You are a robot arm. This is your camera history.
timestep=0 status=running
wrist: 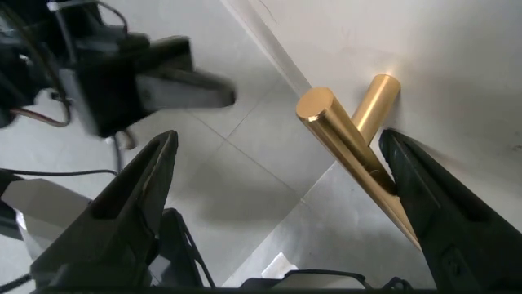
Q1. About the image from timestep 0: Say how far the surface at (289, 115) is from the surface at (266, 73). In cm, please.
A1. around 14.0 cm

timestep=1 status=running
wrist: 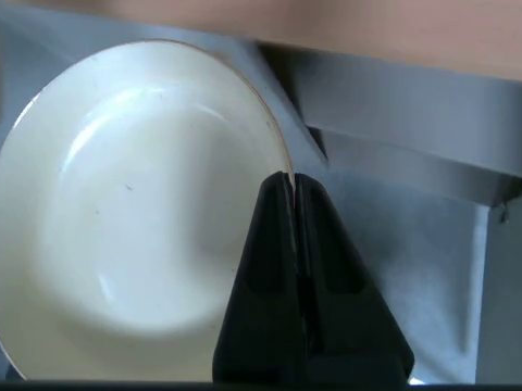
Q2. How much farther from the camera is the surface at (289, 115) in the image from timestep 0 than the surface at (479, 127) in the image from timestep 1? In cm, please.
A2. 13.9 cm

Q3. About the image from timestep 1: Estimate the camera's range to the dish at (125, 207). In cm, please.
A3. around 18.7 cm

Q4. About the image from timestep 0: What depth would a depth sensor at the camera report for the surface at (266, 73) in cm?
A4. around 58.0 cm

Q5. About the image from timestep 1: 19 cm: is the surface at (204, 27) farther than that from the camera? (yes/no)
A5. yes

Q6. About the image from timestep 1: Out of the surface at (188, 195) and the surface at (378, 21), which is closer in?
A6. the surface at (188, 195)

